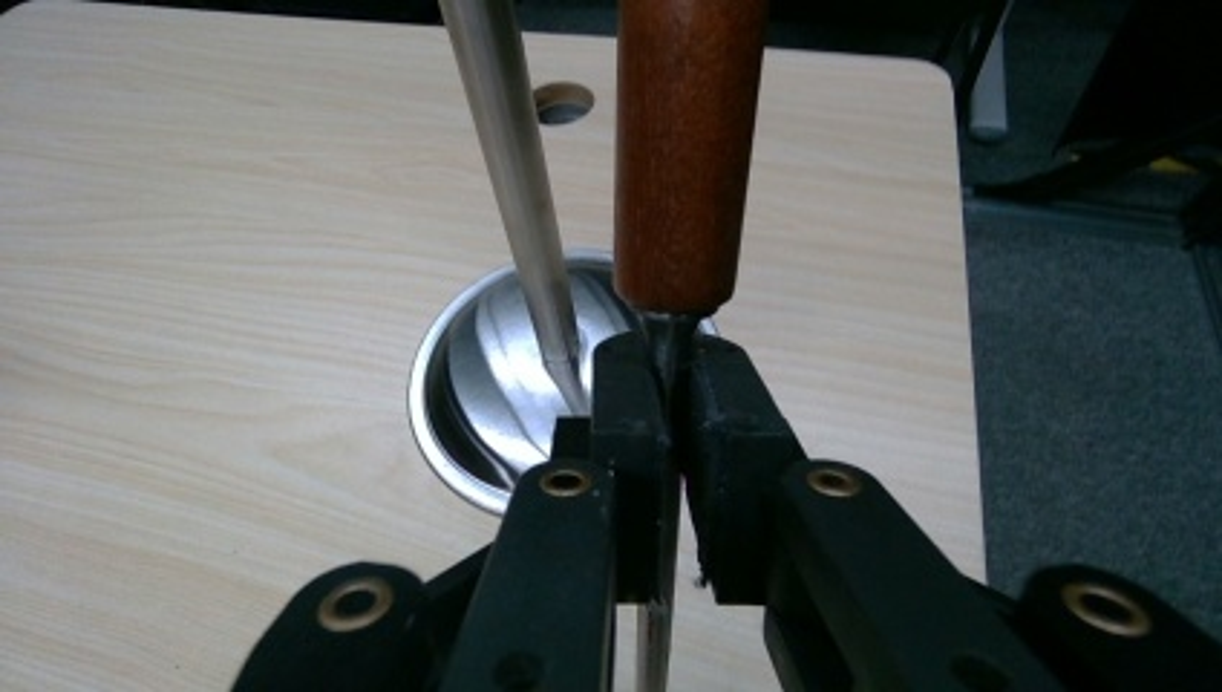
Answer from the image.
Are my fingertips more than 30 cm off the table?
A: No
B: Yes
A
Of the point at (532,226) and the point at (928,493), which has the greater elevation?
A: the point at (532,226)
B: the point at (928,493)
A
